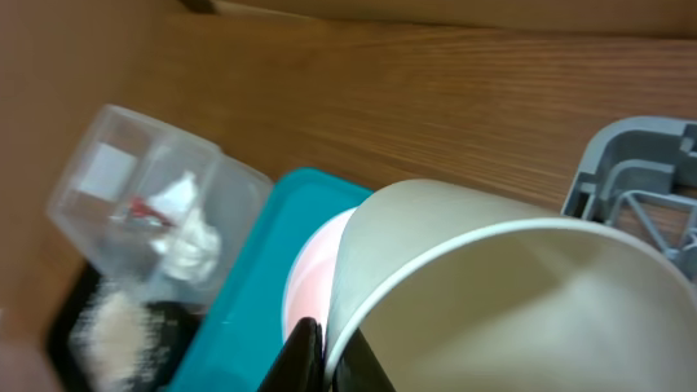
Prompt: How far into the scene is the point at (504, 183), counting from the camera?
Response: approx. 375 mm

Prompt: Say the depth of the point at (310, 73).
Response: approx. 557 mm

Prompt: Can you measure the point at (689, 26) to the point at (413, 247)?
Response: approx. 372 mm

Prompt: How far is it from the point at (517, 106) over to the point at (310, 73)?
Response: approx. 276 mm

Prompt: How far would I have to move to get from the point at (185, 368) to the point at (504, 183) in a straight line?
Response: approx. 395 mm

